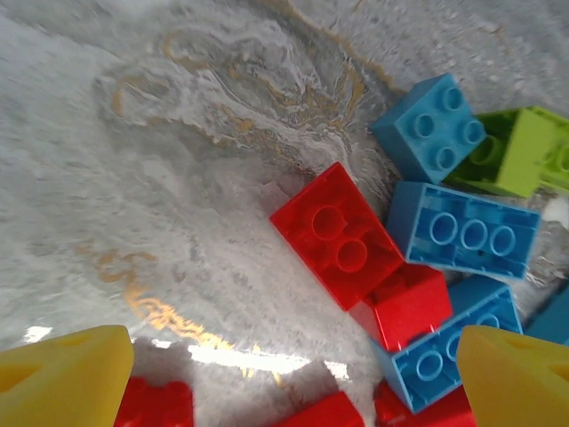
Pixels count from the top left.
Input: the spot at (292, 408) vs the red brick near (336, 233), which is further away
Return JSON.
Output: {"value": "spot at (292, 408)"}
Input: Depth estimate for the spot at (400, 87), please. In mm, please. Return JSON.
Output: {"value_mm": 150}
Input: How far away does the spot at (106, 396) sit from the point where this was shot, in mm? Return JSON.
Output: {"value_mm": 82}
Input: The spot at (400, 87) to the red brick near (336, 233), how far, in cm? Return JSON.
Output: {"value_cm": 7.3}
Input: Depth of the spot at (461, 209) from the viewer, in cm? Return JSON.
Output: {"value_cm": 14.3}
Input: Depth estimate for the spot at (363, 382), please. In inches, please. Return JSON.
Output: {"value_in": 6.6}
